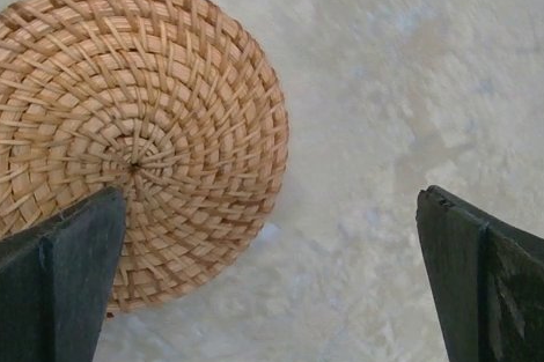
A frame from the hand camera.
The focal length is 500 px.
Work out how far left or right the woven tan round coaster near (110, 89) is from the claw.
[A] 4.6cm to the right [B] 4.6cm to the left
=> B
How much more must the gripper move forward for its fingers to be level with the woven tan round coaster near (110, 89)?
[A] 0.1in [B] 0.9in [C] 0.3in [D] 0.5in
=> B
